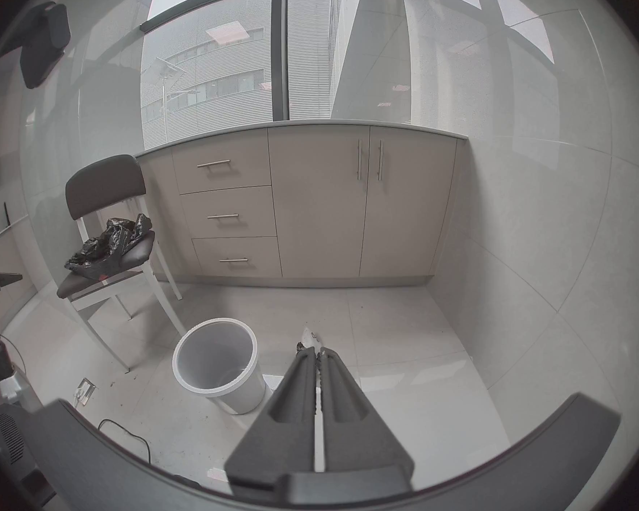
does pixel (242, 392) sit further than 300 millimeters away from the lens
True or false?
true
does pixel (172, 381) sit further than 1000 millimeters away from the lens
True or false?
false
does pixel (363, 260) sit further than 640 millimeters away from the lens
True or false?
true
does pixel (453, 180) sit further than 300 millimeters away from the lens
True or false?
true
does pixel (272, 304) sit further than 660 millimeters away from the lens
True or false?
true
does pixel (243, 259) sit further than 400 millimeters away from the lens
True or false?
true
